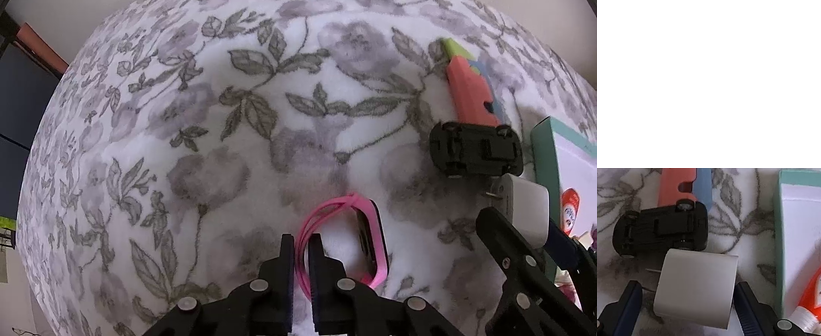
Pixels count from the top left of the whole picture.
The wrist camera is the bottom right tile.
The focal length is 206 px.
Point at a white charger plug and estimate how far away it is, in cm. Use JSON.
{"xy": [699, 289], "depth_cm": 10.5}
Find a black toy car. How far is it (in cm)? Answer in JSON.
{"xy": [662, 229], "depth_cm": 13.6}
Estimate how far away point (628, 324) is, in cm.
8.9
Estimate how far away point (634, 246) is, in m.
0.141
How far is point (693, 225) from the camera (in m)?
0.131
